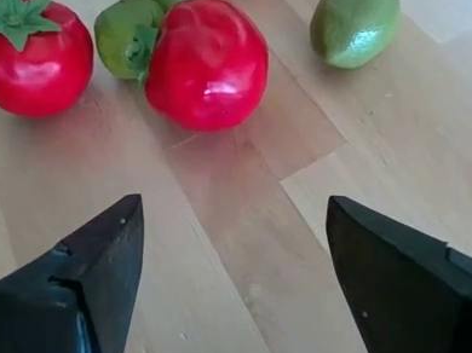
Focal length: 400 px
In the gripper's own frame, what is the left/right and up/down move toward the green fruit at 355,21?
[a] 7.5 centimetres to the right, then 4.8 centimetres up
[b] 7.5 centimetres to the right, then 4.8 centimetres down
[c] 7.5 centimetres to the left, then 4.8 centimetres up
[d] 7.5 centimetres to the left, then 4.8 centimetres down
[a]

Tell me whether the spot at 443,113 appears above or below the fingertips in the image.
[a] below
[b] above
[b]

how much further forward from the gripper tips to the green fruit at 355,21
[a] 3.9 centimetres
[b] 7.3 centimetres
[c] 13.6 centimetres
[c]

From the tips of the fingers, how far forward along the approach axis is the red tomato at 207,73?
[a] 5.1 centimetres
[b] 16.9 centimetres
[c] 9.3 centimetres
[c]

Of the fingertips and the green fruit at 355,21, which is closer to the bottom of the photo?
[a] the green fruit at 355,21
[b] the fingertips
[b]

